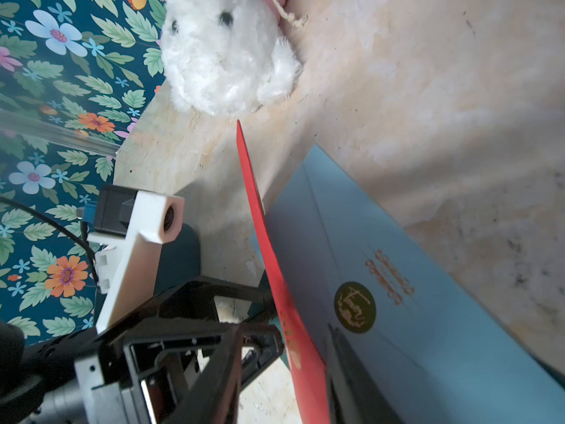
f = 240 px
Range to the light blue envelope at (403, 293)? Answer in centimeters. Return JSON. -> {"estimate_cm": 14.4}
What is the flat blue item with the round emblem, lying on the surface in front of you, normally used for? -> Holding letters or cards
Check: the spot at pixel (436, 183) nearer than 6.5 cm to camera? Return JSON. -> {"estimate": false}
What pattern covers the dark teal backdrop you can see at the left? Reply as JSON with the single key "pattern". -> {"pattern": "flowers and leaves"}
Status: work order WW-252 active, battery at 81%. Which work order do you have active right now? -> The active work order is WW-252.
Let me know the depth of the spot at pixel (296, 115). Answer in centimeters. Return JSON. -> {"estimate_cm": 22.5}
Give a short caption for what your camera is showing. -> Gripper at work beside a plush toy
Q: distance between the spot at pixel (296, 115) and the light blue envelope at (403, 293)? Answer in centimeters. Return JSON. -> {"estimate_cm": 16.5}
